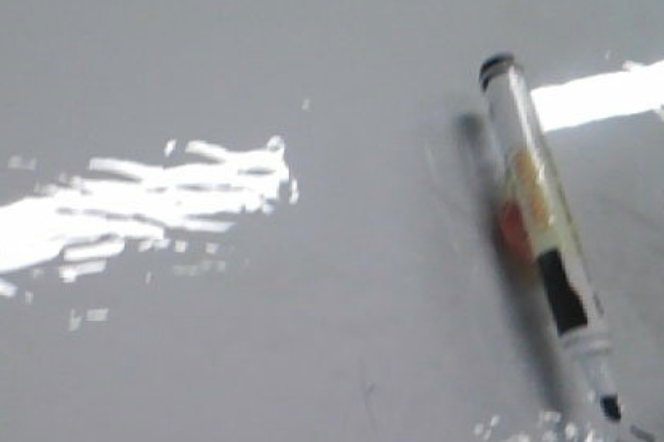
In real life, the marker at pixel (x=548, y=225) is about 5.4 inches long.
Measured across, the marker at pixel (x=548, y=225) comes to 0.7 inches.
